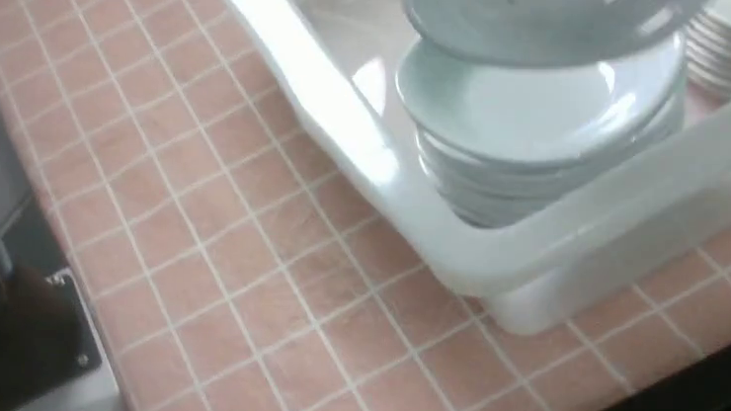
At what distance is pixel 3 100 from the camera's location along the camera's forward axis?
2.248 ft

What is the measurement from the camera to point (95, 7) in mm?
721

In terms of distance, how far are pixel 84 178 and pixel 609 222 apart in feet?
1.29

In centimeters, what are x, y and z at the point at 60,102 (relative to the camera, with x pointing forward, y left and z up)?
(66.8, 22.9, 7.8)

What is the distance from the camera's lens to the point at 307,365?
1.639 feet

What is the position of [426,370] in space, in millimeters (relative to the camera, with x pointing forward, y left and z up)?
(482, -33, -89)

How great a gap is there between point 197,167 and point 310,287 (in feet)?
0.43

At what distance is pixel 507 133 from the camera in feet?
1.33

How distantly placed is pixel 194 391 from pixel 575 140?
254mm

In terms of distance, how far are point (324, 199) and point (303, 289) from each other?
0.212 ft

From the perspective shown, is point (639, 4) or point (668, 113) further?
point (668, 113)

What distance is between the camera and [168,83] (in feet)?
2.13

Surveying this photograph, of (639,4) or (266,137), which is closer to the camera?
(639,4)

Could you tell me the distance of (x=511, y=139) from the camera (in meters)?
0.40

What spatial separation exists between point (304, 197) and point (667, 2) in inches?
10.38

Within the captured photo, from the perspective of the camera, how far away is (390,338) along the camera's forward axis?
0.50 m

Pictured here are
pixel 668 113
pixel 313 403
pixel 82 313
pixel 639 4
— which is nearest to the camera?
pixel 639 4

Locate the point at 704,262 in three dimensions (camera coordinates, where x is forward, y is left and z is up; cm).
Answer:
(48.4, -17.6, -3.0)

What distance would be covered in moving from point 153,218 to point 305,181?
4.13 inches

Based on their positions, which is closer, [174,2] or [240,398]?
[240,398]

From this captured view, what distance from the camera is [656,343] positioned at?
1.525 feet

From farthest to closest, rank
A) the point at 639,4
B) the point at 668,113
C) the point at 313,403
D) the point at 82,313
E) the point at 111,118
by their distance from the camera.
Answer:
the point at 111,118 → the point at 82,313 → the point at 313,403 → the point at 668,113 → the point at 639,4

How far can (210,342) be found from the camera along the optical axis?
52.1cm
